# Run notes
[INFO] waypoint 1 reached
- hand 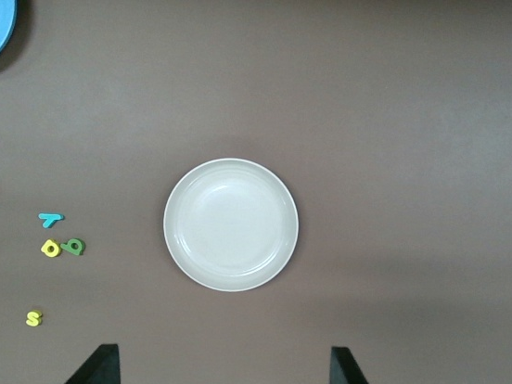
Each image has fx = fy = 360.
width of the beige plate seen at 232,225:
7.9 inches
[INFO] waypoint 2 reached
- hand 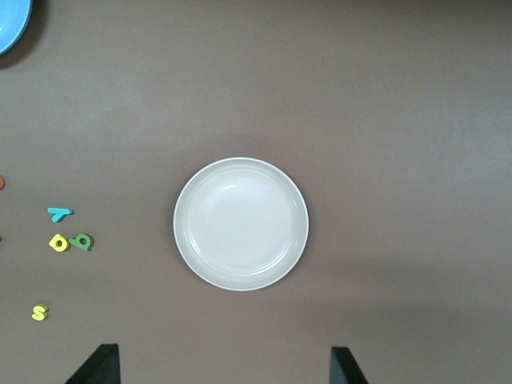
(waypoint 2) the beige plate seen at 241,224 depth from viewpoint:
21.5 inches
